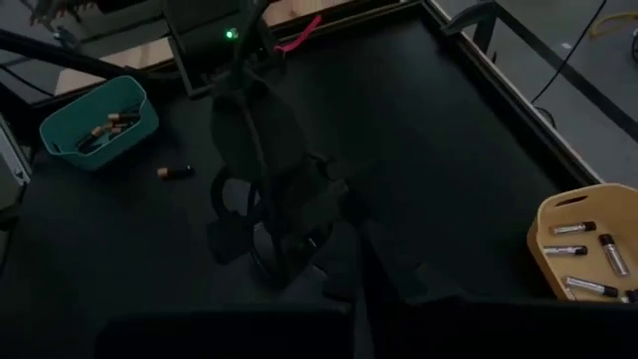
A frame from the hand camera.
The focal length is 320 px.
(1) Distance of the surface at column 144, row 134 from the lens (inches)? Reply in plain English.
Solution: The surface at column 144, row 134 sits about 20.6 inches away.
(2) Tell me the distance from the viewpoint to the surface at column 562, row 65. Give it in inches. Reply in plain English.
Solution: Around 61.8 inches.
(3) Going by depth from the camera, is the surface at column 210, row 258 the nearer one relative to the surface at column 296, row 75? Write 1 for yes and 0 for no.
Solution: 1
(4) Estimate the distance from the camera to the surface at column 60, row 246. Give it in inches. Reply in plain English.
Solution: The camera is 17.4 inches from the surface at column 60, row 246.
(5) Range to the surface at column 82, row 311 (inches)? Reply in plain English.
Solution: About 15.3 inches.
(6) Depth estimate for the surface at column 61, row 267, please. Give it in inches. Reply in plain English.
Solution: About 16.7 inches.
